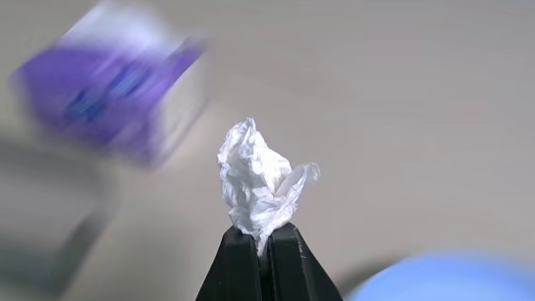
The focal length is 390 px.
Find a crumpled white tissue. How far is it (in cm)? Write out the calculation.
Position in the image: (261, 182)
Opposite edges: (218, 160), (292, 213)
Span in the image = √((292 − 218)² + (213 − 160)²) = 91 px
Actual span ≈ 2.8 cm
Depth = focal length × actual span / span in the image = 390 × 2.8 / 91 = 12.0 cm
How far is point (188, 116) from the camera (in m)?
0.352
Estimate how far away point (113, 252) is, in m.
0.269
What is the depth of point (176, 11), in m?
0.534
